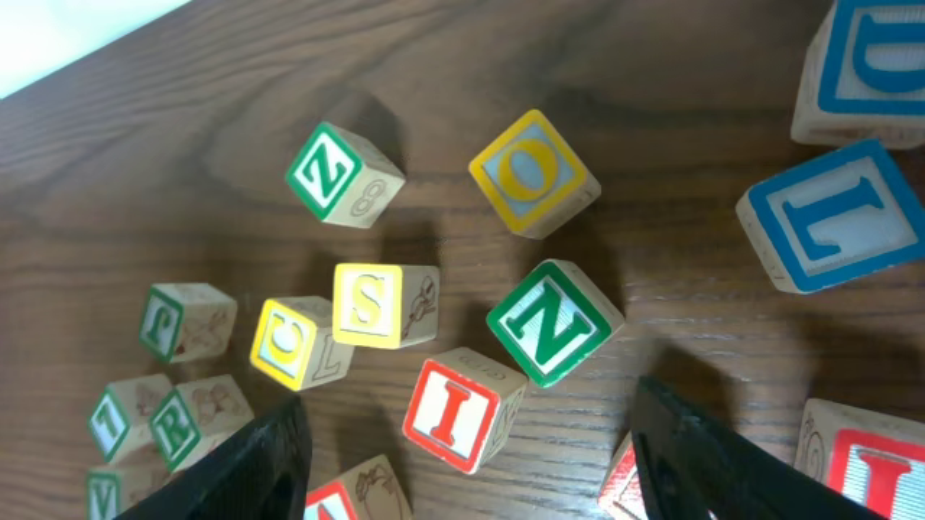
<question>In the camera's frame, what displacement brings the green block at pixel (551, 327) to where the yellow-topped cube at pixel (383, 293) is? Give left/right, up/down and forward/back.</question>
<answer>5.5 centimeters left, 0.8 centimeters up, 2.8 centimeters forward</answer>
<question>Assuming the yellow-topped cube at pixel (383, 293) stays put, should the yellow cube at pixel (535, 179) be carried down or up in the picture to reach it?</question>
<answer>down</answer>
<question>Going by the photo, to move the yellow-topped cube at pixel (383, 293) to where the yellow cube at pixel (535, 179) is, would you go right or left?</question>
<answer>right</answer>
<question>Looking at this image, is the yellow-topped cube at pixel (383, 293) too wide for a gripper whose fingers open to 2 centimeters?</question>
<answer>yes</answer>
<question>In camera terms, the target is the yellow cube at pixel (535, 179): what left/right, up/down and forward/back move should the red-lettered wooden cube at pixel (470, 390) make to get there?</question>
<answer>2.0 centimeters right, 6.8 centimeters up, 0.6 centimeters back</answer>
